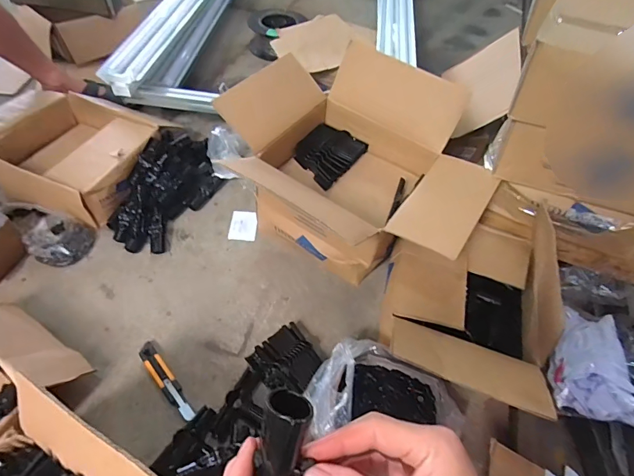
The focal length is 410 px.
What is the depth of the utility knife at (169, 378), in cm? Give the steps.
Opposite edges: (144, 343), (188, 421)
Actual size across the line of sight ≈ 17.5 cm
Size in pixels = √((188 − 144)² + (421 − 343)²) = 90 px
Distance from the camera = focal length × actual size / size in pixels = 410 × 17.5 / 90 = 79.7 cm
